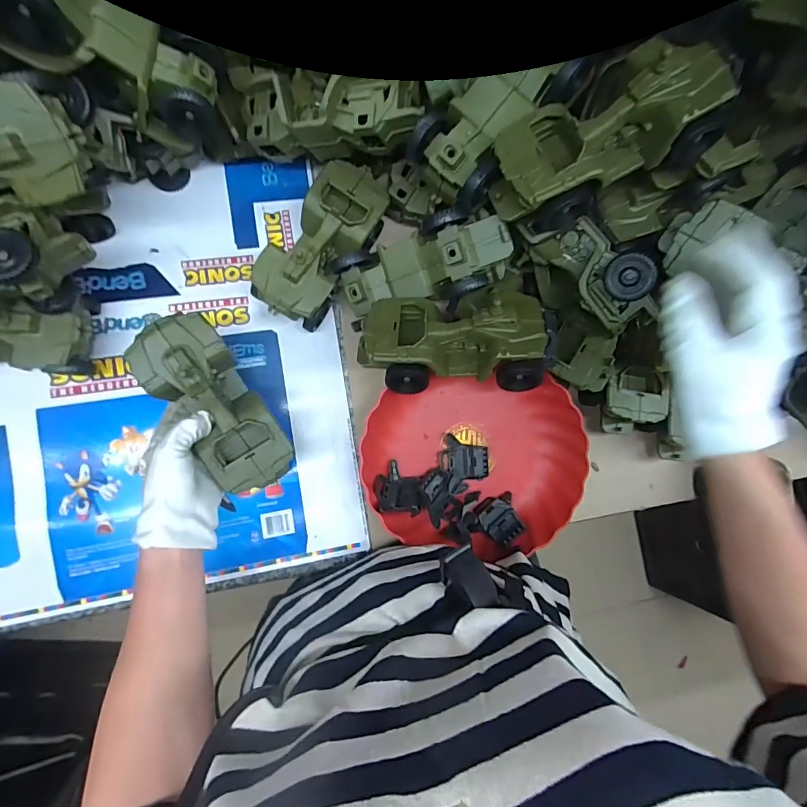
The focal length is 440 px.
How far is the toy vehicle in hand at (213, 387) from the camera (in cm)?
42.6
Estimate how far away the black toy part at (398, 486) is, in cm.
50.1
